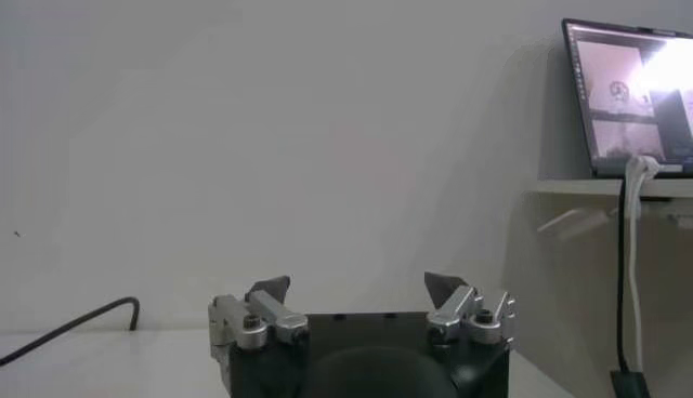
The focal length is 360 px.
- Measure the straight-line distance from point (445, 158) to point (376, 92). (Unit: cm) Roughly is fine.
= 15
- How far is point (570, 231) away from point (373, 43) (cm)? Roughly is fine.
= 40
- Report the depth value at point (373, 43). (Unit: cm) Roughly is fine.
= 52
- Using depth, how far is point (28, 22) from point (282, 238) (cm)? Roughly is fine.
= 42
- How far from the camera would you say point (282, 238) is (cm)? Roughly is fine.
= 51
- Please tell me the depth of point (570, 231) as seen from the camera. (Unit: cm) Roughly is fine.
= 52
